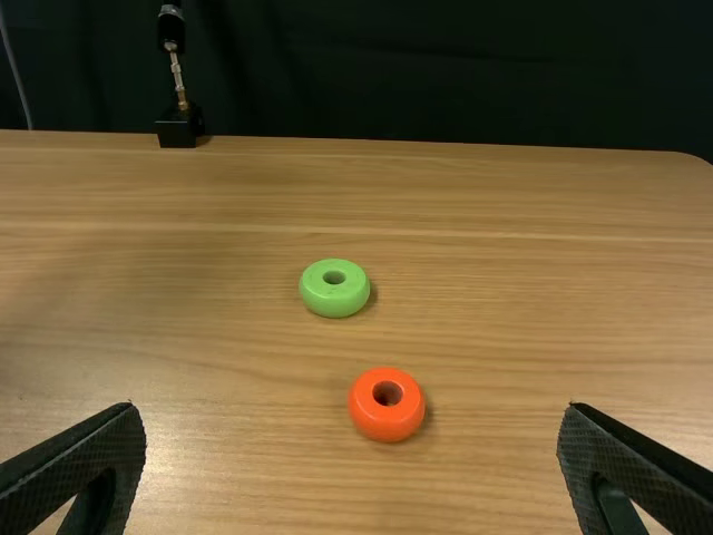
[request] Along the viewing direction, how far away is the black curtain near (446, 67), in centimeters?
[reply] It's about 63.7 cm away.
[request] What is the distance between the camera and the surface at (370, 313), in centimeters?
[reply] 32.4 cm from the camera.
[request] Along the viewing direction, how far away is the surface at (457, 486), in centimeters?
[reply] About 22.3 cm.
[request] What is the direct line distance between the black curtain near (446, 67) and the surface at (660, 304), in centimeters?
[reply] Approximately 45.5 cm.
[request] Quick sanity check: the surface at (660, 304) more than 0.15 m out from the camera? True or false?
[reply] True
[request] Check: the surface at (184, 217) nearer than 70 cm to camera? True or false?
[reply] True
